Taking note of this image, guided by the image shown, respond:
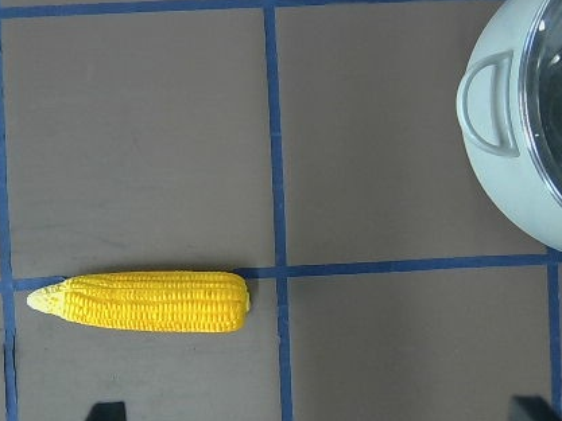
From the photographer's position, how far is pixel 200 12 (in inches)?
21.21

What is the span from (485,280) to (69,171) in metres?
0.378

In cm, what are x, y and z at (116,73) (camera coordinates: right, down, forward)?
(-14.4, -12.0, 53.8)

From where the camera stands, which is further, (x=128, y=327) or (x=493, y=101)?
(x=128, y=327)

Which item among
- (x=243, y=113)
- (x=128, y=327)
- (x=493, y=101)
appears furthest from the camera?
(x=243, y=113)

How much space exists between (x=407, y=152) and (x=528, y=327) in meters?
0.188

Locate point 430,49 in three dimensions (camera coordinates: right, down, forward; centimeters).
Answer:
(13.2, -14.3, 54.8)

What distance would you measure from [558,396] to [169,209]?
0.382 meters

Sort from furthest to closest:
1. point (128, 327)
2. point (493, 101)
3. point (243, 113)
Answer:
1. point (243, 113)
2. point (128, 327)
3. point (493, 101)

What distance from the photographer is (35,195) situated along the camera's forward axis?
1.770 feet

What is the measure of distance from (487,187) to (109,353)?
352mm

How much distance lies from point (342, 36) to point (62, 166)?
0.270m

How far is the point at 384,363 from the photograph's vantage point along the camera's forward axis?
1.825 feet

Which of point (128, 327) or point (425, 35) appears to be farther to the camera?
point (425, 35)

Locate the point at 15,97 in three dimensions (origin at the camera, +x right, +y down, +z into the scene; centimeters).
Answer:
(-23.2, -9.9, 53.5)

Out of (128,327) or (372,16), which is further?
(372,16)

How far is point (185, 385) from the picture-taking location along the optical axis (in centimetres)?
55.1

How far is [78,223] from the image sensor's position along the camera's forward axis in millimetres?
542

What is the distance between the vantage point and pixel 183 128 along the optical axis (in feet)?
1.779

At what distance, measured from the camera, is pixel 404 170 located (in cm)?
55.1

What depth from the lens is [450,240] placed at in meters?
0.554

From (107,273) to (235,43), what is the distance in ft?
0.744

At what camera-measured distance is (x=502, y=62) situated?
44.0 cm
